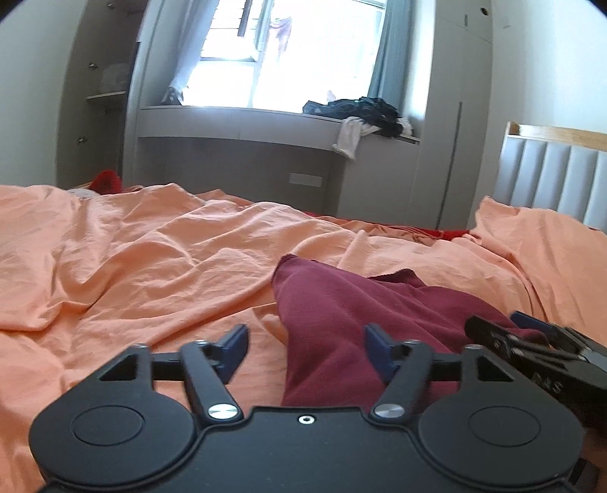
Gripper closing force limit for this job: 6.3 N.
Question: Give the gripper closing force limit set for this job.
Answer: 6.3 N

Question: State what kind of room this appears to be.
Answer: It appears to be a bedroom.

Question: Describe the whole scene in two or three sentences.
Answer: A bed with a rumpled peach-orange sheet fills the middle of the view, with a maroon piece of cloth bunched up on it and black gripper parts in the foreground. Behind it, a bright window with grey-blue curtains sits above a ledge holding a pile of dark and white cloth. Pale cabinets stand on either side of the window, and a padded headboard is at the right.

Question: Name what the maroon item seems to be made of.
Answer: Soft fabric

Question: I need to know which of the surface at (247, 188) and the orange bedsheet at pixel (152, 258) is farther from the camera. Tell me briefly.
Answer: Looks like the surface at (247, 188).

